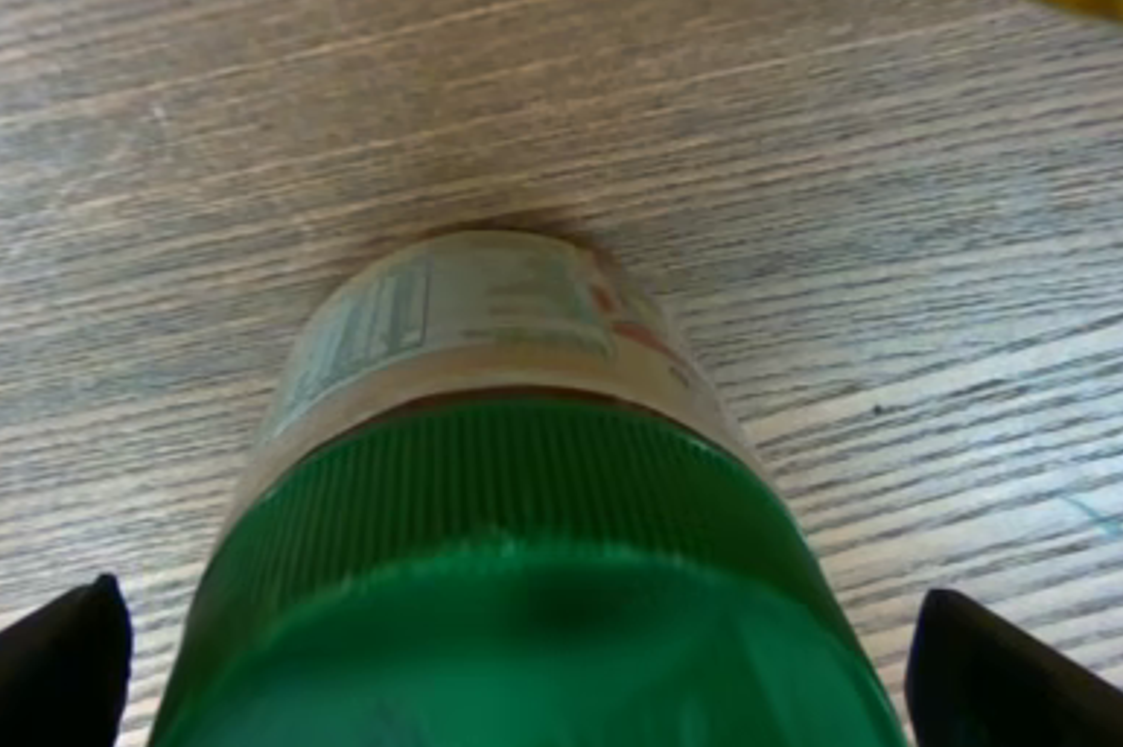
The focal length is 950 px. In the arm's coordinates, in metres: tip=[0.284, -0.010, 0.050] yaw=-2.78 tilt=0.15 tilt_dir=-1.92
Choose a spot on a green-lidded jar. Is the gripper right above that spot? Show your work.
Green-lidded jar: pixel (517, 622)
Where the gripper would land: (483, 381)
Offset right in the image ≈ -0.001 m
Offset up in the image ≈ 0.017 m, after correcting for the viewing angle (in raw pixels, the point is below the landing spot)
Image right, in the arm's axes = (cos(yaw), sin(yaw)) = (cos(-2.78), sin(-2.78)) = (-0.935, -0.354)
Image up, in the arm's axes = (-sin(yaw), cos(yaw)) = (0.354, -0.935)
Move = offset right · image right + offset up · image up = -0.001 · (-0.935, -0.354) + 0.017 · (0.354, -0.935) = (0.007, -0.016) m
Target = tip + move = (0.284, -0.010) + (0.007, -0.016) = (0.291, -0.026) m
Length of the move = √(0.007² + (-0.016)²) = 0.017 m
Lined up (within 0.02 m)? 0.017 < 0.02, so yes
